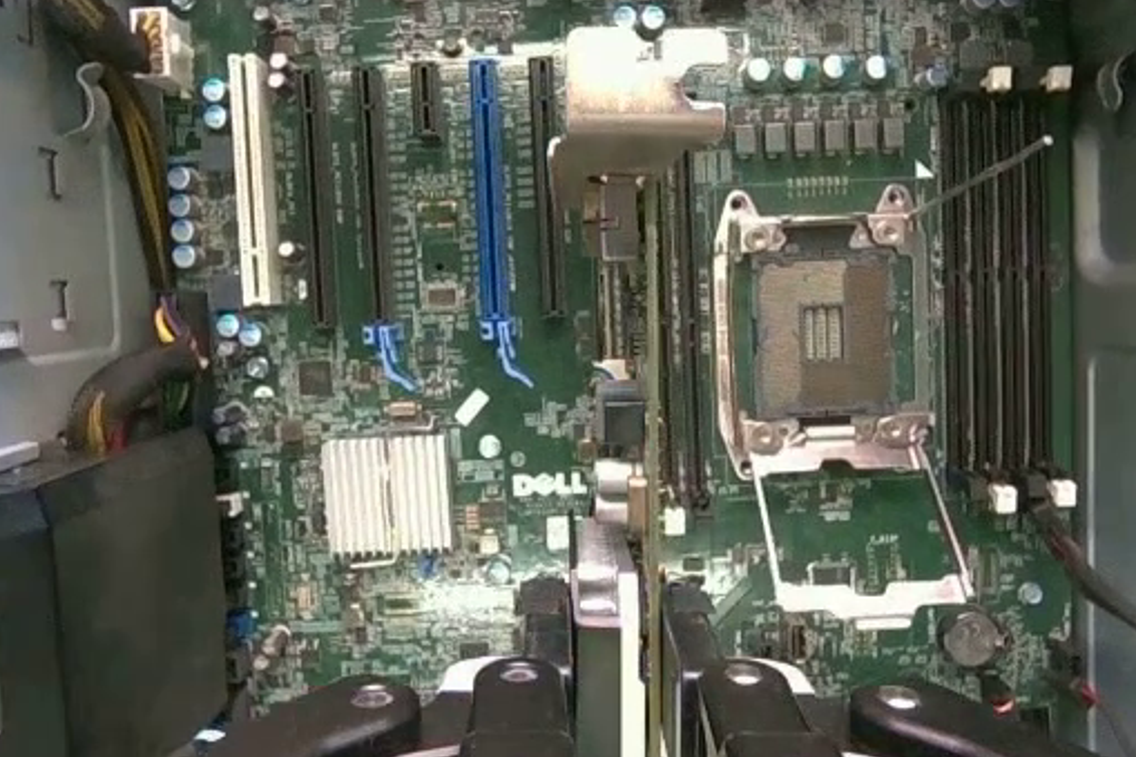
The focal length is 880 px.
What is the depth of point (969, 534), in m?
0.321
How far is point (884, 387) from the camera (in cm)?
31.5
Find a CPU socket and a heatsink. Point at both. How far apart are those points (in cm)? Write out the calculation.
CPU socket: at (824, 329), depth ≈ 31.6 cm
Heatsink: at (387, 494), depth ≈ 31.5 cm
Offset across the image ≈ 16.8 cm
Depth offset = 31.6 − 31.5 = 0.1 cm
Distance = √(offset across the image² + depth offset²) = √(16.8² + 0.1²) = 16.8 cm
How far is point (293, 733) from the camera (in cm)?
9.1
